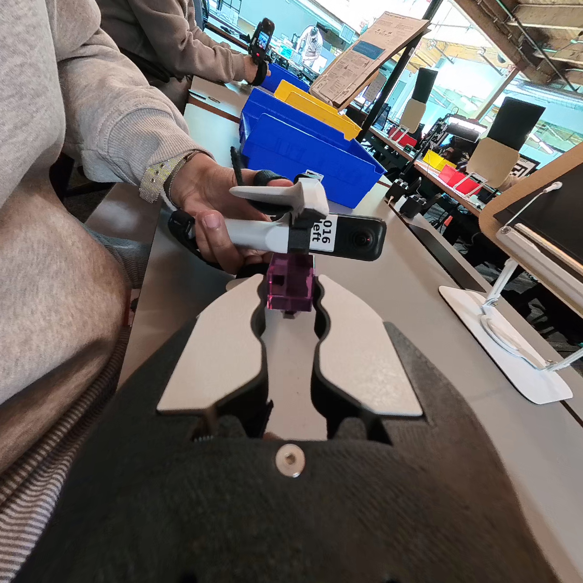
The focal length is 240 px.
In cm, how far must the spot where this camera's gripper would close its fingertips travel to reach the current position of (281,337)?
10.9

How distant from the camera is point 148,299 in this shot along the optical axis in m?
0.208

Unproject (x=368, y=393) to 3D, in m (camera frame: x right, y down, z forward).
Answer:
(0.022, 0.029, 0.069)

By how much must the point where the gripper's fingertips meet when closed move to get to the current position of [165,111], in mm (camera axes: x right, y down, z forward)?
(-123, -169, 93)

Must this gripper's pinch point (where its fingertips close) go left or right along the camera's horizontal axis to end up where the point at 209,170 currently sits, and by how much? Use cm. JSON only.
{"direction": "left", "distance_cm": 7.4}

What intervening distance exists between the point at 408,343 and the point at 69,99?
0.354 meters

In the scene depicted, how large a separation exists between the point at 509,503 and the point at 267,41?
123.9cm

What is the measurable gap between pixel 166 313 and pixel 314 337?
0.471ft

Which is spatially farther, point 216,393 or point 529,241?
point 529,241

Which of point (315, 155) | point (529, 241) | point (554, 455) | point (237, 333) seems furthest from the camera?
point (315, 155)

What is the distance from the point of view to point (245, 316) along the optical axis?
0.316ft

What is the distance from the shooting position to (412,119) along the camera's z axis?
7.819 ft

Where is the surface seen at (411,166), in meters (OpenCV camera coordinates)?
(1.053, -1.093, 2.140)

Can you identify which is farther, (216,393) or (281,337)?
(281,337)

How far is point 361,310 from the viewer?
10.2 centimetres

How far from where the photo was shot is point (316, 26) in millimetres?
4517

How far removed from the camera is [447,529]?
0.042m

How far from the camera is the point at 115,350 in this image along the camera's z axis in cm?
21.0

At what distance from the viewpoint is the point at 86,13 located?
222 millimetres

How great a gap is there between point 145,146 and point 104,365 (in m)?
0.198

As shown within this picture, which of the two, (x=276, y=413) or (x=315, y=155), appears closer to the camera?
(x=276, y=413)

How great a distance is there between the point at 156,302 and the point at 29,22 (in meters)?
0.175

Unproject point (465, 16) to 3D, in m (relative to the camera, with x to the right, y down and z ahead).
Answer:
(3.394, -5.364, 4.767)

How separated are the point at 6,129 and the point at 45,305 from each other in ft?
0.349

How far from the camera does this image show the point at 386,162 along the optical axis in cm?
289.1

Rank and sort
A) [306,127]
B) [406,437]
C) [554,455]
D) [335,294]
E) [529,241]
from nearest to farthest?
1. [406,437]
2. [335,294]
3. [554,455]
4. [529,241]
5. [306,127]

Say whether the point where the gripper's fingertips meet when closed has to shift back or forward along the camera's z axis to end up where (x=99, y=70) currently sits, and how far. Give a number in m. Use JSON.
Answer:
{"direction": "forward", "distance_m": 0.090}
